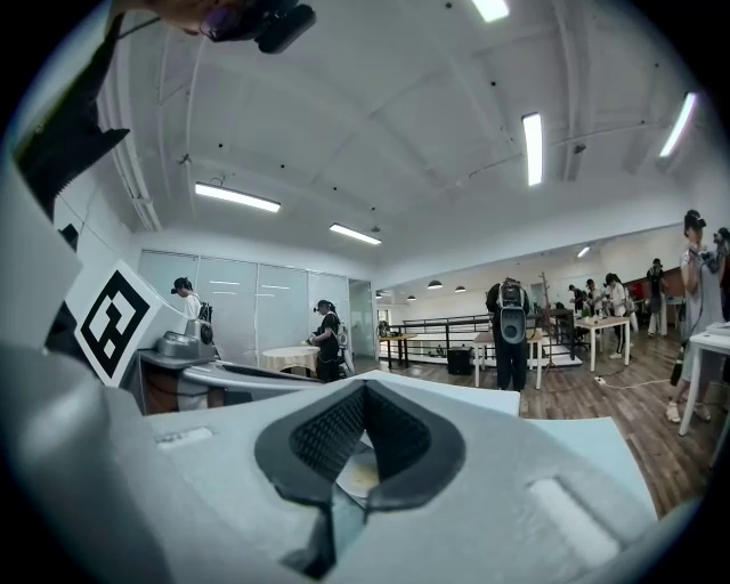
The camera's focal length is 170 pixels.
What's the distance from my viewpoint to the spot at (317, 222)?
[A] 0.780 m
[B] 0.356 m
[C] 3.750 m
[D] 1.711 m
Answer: C
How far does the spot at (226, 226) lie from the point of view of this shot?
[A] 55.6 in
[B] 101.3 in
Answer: B
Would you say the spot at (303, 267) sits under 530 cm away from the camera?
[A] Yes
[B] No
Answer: A
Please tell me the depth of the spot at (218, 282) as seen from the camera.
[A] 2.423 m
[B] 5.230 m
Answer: A
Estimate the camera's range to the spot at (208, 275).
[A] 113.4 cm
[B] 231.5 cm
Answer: B
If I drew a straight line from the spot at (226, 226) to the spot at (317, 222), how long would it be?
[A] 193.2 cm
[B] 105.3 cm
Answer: A
